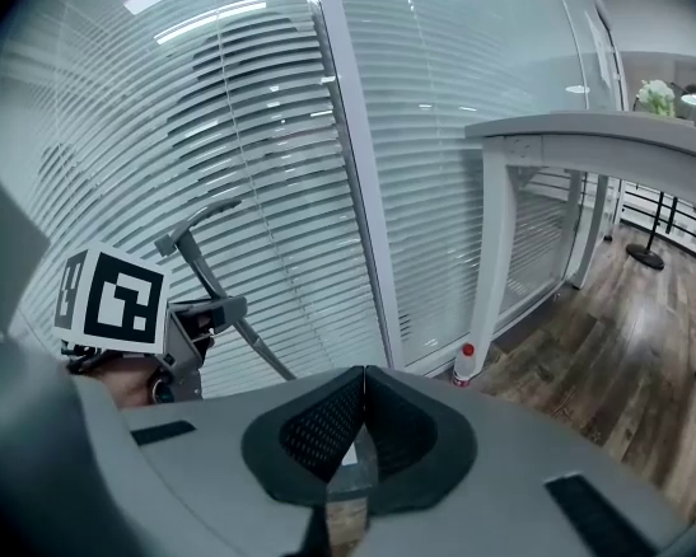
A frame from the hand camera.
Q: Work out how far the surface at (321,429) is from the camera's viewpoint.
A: It's 7 centimetres away.
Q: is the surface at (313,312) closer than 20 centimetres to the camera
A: no
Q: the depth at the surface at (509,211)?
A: That's 28 centimetres.
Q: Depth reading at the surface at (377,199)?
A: I'd estimate 30 centimetres.
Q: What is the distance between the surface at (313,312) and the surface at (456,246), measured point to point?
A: It's about 35 centimetres.
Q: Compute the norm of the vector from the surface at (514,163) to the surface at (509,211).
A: ~10 centimetres
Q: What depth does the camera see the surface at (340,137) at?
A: Somewhere near 27 centimetres.
